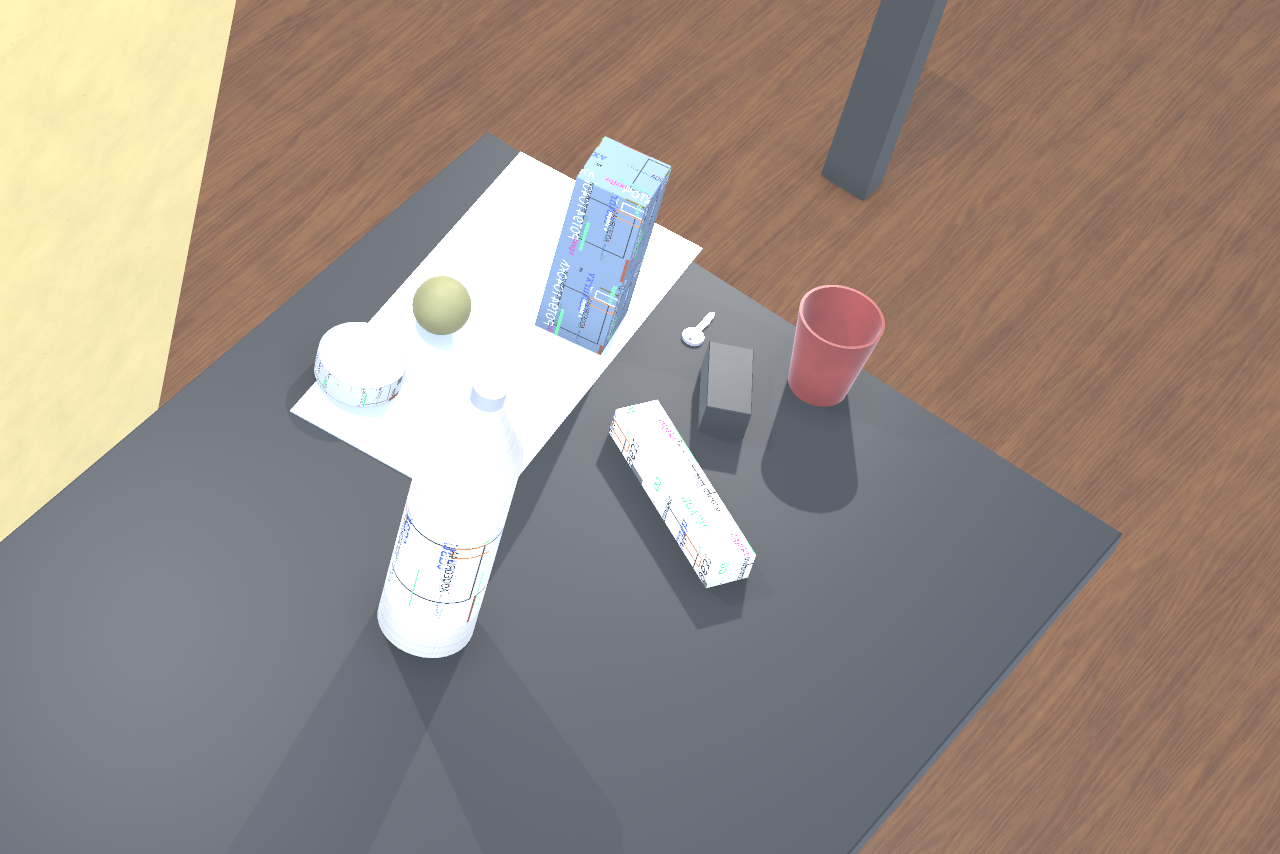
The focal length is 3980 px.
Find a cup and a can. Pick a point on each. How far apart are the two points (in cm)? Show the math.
Cup: pixel (832, 343), depth ≈ 379.6 cm
Can: pixel (360, 364), depth ≈ 372.6 cm
Difference across the image ≈ 44.5 cm
Depth difference = 379.6 − 372.6 = 7.0 cm
Straight-line distance = √(difference across the image² + depth difference²) = √(44.5² + 7.0²) = 45.0 cm
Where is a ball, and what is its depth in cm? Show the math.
Location: (441, 305)
Edge pixels: (412, 305), (471, 305)
Size in the image = 471 − 412 = 59 px
Physical size ≈ 5.6 cm
Distance = focal length × physical size / size in the image = 3980 × 5.6 / 59 = 377.8 cm
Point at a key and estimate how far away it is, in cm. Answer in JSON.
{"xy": [696, 333], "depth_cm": 389.8}
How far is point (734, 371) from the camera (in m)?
3.83
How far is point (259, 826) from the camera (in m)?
3.39
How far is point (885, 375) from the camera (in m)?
5.11
